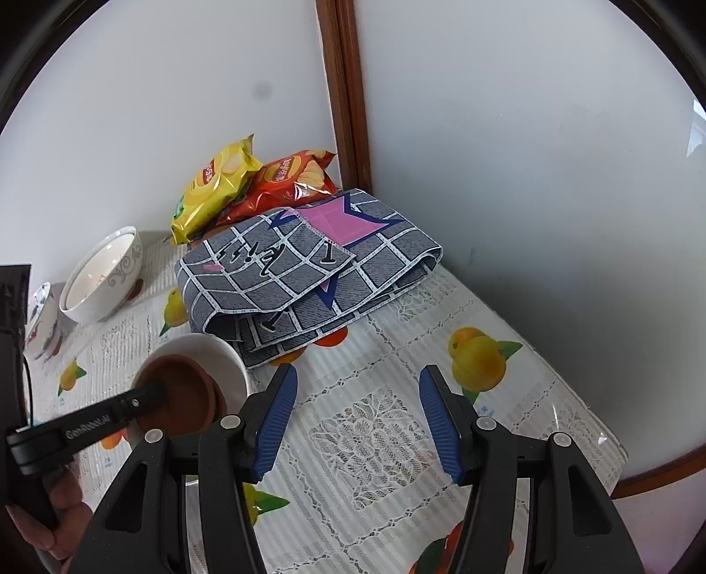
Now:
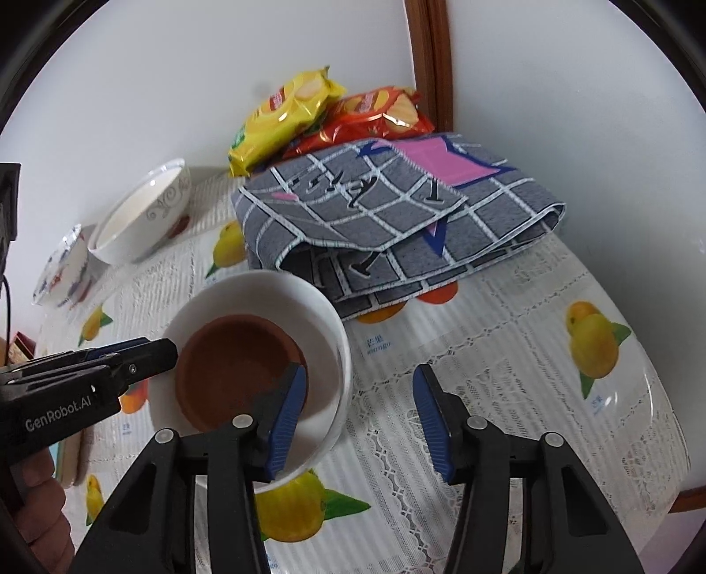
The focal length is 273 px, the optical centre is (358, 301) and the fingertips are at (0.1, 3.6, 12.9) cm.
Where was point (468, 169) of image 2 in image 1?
[361, 227]
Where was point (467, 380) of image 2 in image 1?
[353, 403]
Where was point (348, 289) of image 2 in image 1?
[259, 342]
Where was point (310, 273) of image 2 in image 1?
[233, 330]
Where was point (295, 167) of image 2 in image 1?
[222, 239]
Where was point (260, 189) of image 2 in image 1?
[195, 262]
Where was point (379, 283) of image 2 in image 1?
[281, 335]
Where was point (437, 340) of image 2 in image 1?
[330, 374]
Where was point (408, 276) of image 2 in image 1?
[304, 327]
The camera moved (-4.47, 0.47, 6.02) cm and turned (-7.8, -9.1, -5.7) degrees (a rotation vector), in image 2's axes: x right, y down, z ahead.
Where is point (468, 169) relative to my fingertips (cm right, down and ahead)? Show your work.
Same point in image 1: (361, 227)
Lens distortion: too large to triangulate
Depth ≈ 22.1 cm
Right of the camera ≈ 10.4 cm
Down from the camera ≈ -12.5 cm
Offset = (right, down, depth) − fingertips = (10.4, -12.5, 22.1) − (0.1, 3.6, 12.9) = (10.3, -16.1, 9.2) cm
Would closing now pinch that exact spot? no
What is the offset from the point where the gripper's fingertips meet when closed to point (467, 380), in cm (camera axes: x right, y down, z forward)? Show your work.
Same point in image 1: (353, 403)
Lens distortion: too large to triangulate
Depth ≈ 15.6 cm
Right of the camera ≈ 6.8 cm
Down from the camera ≈ 5.0 cm
Offset = (right, down, depth) − fingertips = (6.8, 5.0, 15.6) − (0.1, 3.6, 12.9) = (6.7, 1.4, 2.7) cm
Would closing now pinch that exact spot? no
